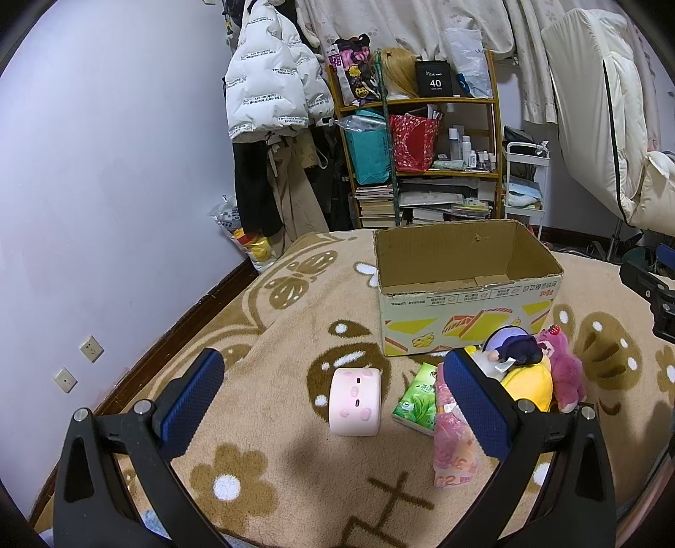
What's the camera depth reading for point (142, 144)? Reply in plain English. Close to 0.780 m.
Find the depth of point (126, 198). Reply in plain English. 0.781 m, roughly.
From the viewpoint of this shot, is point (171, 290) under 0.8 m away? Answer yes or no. no
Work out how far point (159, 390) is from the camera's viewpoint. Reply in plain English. It's 0.339 m away.
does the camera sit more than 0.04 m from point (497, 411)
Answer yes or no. yes
